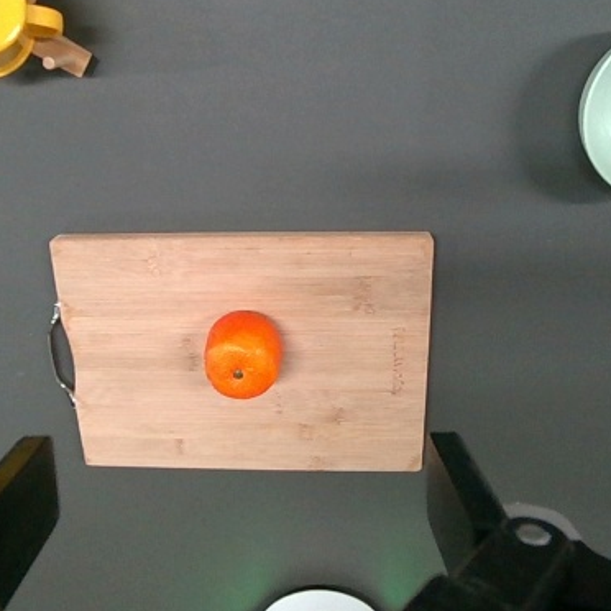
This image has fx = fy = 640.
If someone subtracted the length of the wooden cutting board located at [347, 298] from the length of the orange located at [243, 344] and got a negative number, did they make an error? no
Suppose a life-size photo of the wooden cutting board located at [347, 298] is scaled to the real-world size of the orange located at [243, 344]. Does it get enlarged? no
